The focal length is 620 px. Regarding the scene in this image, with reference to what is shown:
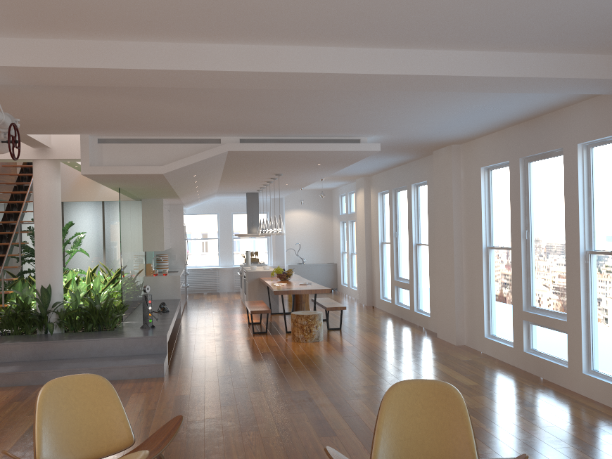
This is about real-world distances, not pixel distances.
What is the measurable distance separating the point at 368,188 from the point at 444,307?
15.7 ft

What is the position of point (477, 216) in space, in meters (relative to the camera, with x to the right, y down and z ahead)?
(2.18, -0.17, 7.90)

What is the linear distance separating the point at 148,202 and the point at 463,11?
908cm

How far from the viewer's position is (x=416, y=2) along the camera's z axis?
132 inches

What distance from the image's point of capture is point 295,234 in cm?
1675

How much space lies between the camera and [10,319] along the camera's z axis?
7.87 metres

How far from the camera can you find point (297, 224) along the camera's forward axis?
16.8 metres

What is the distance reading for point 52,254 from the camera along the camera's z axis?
794 centimetres

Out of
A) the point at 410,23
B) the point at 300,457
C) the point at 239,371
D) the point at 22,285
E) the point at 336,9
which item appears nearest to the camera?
the point at 336,9

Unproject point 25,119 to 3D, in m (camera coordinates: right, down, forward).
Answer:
(-2.67, -1.04, 5.98)

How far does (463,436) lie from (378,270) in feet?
30.6

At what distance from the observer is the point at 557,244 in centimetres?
625

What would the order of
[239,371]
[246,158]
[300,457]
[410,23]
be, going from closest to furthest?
[410,23] → [300,457] → [239,371] → [246,158]

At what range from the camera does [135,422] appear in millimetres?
5264

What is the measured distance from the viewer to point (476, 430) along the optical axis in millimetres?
4820

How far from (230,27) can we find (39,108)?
2.57m

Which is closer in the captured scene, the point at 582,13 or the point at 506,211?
the point at 582,13

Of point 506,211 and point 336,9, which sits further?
point 506,211

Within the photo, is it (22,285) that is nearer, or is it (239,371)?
(239,371)

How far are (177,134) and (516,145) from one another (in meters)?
3.78

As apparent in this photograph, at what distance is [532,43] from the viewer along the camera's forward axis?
4.16 metres

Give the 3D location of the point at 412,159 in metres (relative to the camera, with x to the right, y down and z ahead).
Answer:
(1.71, -1.13, 9.99)

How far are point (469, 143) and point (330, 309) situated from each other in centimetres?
339
